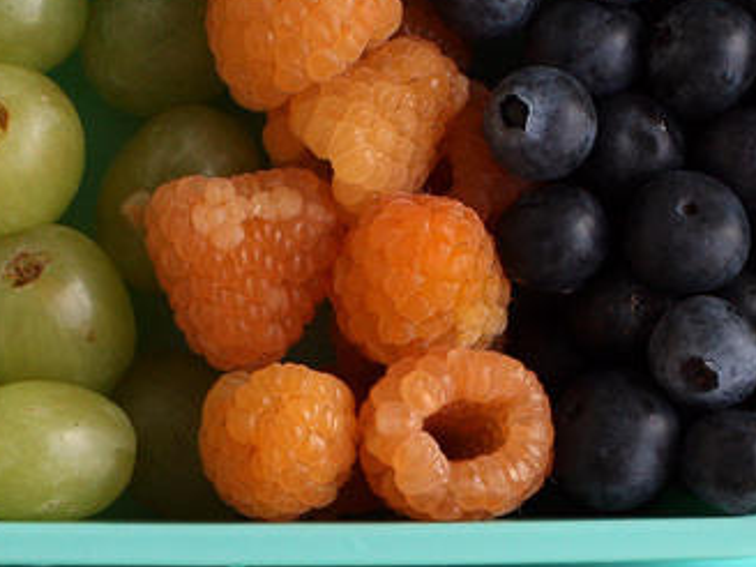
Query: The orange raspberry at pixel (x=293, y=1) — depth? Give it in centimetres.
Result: Around 31 cm.
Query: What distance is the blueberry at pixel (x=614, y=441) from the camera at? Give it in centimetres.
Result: The blueberry at pixel (x=614, y=441) sits about 31 cm away.
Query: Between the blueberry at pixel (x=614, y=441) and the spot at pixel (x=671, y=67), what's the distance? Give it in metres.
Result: 0.05 m
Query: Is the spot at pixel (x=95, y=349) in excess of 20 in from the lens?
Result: Nope
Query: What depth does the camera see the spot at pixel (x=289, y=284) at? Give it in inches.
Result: The spot at pixel (x=289, y=284) sits about 12 in away.
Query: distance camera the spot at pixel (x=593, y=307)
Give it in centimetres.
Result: Approximately 31 cm.
